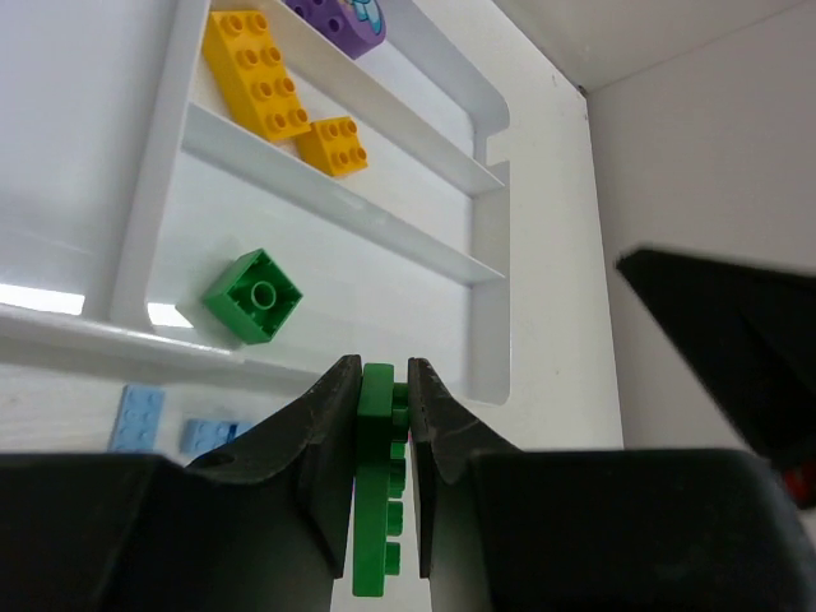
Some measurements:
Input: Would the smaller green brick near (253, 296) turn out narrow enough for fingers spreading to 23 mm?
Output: No
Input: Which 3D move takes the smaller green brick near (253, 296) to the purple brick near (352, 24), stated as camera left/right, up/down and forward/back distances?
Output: 37 mm right; 161 mm up; 63 mm forward
